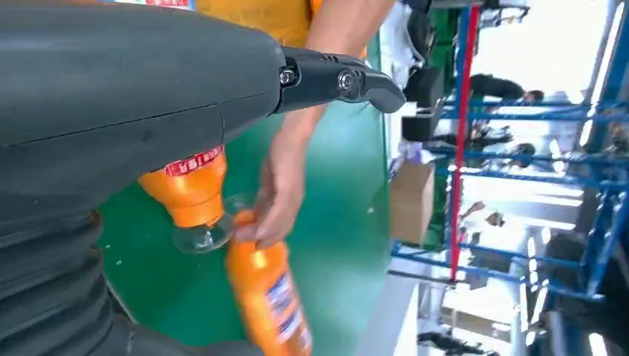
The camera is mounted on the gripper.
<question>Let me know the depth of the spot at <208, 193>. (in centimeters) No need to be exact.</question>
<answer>28 cm</answer>
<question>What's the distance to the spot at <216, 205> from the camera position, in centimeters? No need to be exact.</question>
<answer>30 cm</answer>
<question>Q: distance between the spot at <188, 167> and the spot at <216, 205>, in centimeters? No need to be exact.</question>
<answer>5 cm</answer>
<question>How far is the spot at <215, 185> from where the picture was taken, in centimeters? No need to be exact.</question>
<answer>29 cm</answer>
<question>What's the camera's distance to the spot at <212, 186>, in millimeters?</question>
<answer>284 mm</answer>
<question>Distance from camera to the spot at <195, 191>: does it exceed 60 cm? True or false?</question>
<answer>false</answer>
